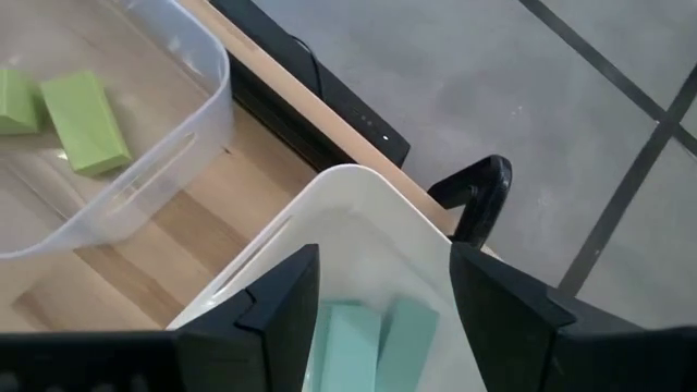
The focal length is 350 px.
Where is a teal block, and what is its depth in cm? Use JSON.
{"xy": [412, 319], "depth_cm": 23.6}
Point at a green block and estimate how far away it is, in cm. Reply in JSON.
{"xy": [78, 107], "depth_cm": 22.0}
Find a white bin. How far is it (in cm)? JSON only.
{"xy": [383, 246], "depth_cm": 25.2}
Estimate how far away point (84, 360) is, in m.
0.036
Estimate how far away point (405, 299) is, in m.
0.245
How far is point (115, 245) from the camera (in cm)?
22.8
